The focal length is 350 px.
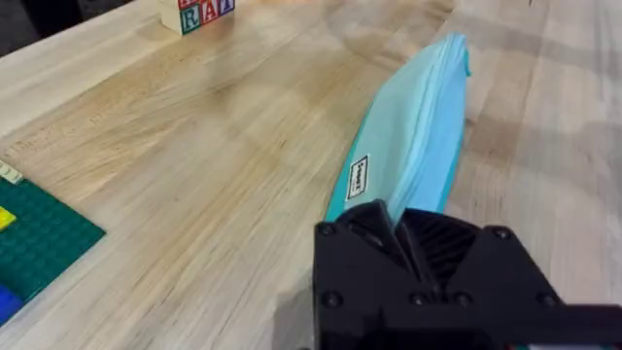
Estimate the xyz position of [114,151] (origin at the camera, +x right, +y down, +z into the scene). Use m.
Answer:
(-0.153, -0.022, 0.280)

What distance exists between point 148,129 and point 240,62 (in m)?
0.128

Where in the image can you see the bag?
[418, 126]

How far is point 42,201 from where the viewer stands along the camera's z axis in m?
0.240

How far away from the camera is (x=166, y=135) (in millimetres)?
298

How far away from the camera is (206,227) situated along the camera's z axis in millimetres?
253

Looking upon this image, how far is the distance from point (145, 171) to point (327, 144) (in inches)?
5.99

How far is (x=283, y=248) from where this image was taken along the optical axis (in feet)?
0.824

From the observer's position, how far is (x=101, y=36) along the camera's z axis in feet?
1.196

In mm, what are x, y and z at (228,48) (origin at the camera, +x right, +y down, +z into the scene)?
(-87, -142, 386)

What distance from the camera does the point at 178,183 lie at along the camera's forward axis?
271 mm

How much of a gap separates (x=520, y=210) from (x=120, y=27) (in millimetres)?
434

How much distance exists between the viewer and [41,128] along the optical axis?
282 mm

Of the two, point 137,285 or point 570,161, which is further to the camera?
point 570,161

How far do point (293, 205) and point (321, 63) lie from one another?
0.634ft

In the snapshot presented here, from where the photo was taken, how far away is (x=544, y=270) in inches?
10.78

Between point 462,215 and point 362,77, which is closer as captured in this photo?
point 462,215

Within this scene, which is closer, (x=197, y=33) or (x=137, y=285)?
(x=137, y=285)
